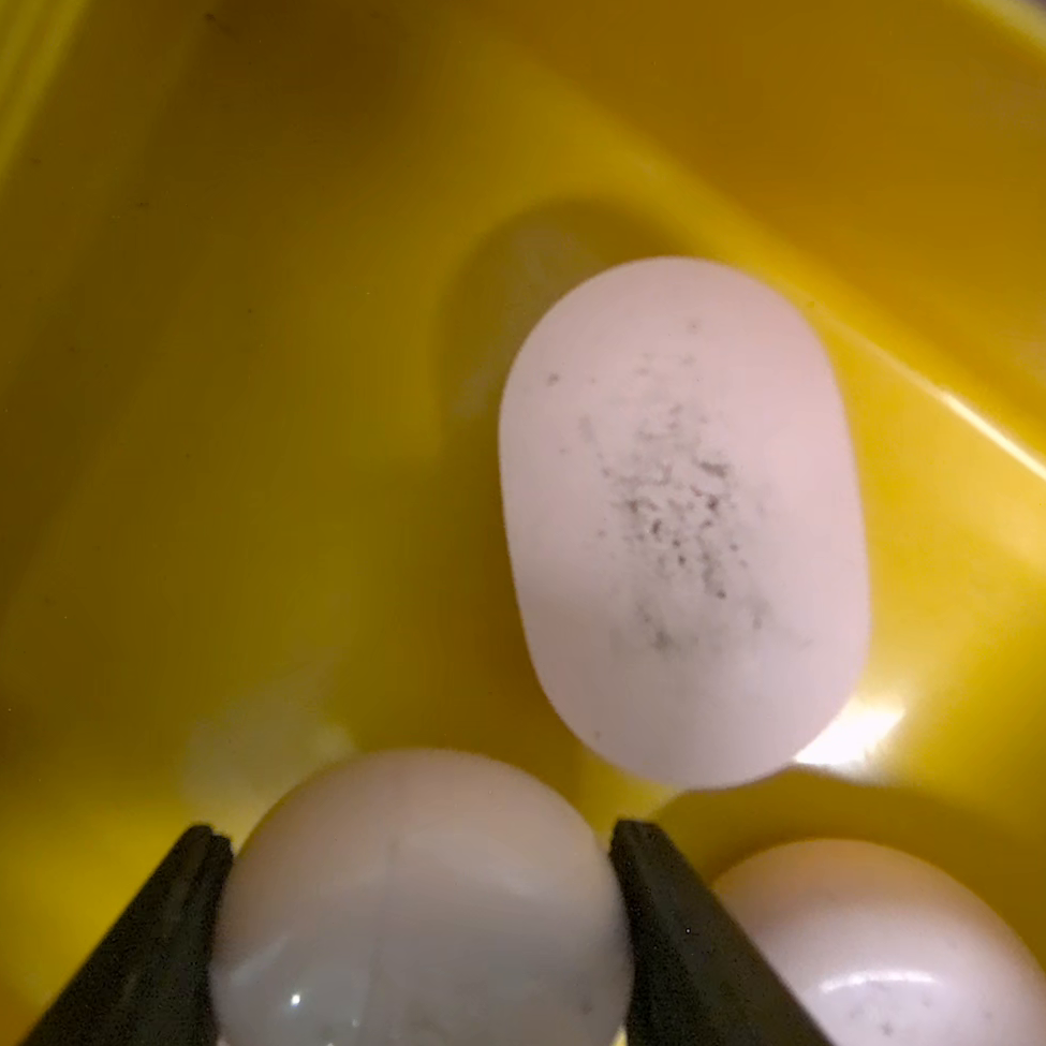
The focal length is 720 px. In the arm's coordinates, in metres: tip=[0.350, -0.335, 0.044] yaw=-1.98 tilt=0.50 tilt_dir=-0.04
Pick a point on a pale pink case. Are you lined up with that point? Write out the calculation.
Pale pink case: at (422, 930)
Going straight down, the gripper lands at: (419, 849)
Offset right in the picture ~ 0.005 m
Offset up in the picture ~ 0.004 m
Picture right, in the arm's axes = (cos(yaw), sin(yaw)) = (cos(-1.98), sin(-1.98)) = (-0.398, -0.917)
Picture up, in the arm's axes = (-sin(yaw), cos(yaw)) = (0.917, -0.398)
Move = offset right * picture right + offset up * picture up = 0.005 * (-0.398, -0.917) + 0.004 * (0.917, -0.398) = (0.002, -0.006) m
Goal = tip + move = (0.350, -0.335) + (0.002, -0.006) = (0.352, -0.341) m
Length of the move = sqrt(0.002**2 + (-0.006)**2) = 0.006 m
Lined up (within 0.02 m)? 0.006 < 0.02, so yes
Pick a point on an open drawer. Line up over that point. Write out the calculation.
Open drawer: at (838, 136)
Going straight down, the gripper lands at: (419, 849)
Offset right in the picture ~ 0.046 m
Offset up in the picture ~ 0.079 m
Picture right, in the arm's axes = (cos(yaw), sin(yaw)) = (cos(-1.98), sin(-1.98)) = (-0.398, -0.917)
Picture up, in the arm's axes = (-sin(yaw), cos(yaw)) = (0.917, -0.398)
Move = offset right * picture right + offset up * picture up = 0.046 * (-0.398, -0.917) + 0.079 * (0.917, -0.398) = (0.054, -0.074) m
Goal = tip + move = (0.350, -0.335) + (0.054, -0.074) = (0.404, -0.409) m
Length of the move = sqrt(0.054**2 + (-0.074)**2) = 0.092 m
Lined up already (within 0.02 m)? 0.092 >= 0.02, so no
